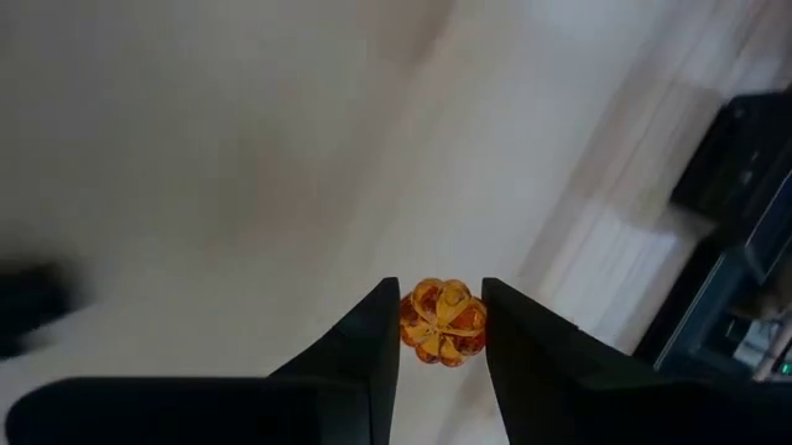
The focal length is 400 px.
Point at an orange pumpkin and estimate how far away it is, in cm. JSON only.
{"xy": [441, 313], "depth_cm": 9.6}
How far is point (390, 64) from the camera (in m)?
0.116
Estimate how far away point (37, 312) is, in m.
0.086
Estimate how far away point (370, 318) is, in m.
0.078
